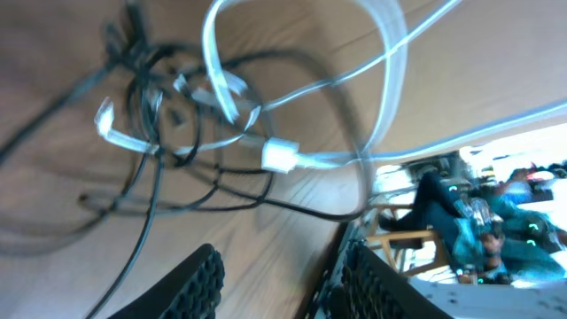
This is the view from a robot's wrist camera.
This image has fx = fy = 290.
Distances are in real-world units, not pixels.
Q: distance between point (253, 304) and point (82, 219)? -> 0.252 m
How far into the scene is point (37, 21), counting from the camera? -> 0.283 m
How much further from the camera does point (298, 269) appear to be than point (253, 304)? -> 0.092 m
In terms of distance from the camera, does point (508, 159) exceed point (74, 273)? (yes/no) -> Yes
